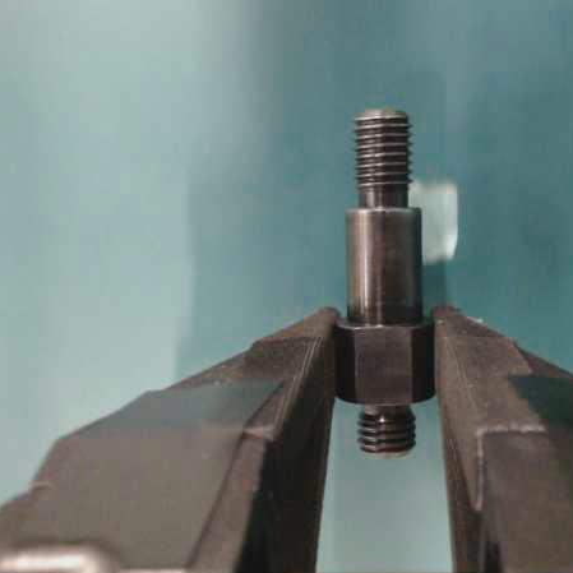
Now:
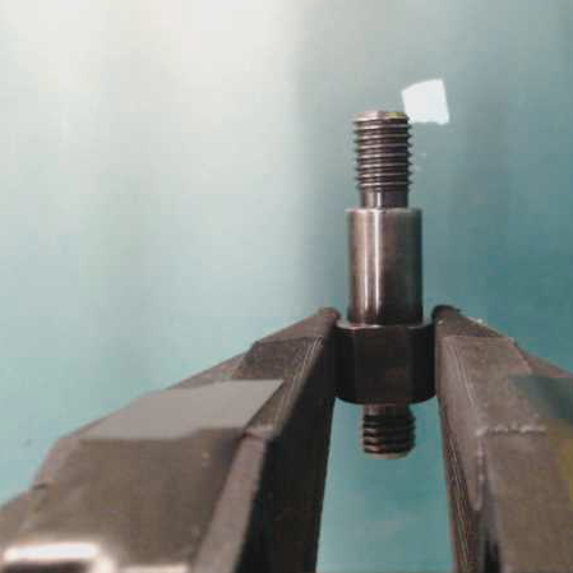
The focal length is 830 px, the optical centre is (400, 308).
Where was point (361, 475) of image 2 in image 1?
[301, 289]
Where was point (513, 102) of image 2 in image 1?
out of view
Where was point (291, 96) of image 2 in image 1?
out of view
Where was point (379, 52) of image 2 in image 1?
out of view
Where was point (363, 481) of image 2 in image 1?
[302, 296]
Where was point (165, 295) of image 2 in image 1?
[59, 37]
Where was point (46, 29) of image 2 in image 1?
out of view
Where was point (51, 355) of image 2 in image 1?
out of view
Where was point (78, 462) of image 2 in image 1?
on the gripper
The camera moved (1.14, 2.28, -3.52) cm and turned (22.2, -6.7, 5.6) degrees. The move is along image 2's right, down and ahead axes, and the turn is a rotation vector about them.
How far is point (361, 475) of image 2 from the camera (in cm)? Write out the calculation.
Same point in image 1: (301, 289)
Lens distortion: small
Corrected for the turn = (301, 289) rotated by (-22.2, 6.7, -5.6) degrees = (411, 629)
Shift in y = 629 - 475 = 154 px
Pixels from centre = 629 - 308 = 321 px
Depth = (focal length * move down - pixels from centre * move ahead) / shift = (830 * 2.28 - 321 * (-3.52)) / 154 = (1892.4 - (-1129.92)) / 154 = 3022.32 / 154 = 19.6 cm
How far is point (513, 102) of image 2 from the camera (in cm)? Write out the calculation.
Same point in image 1: out of view, so can't triangulate
Depth by eye ≈ 21.6 cm
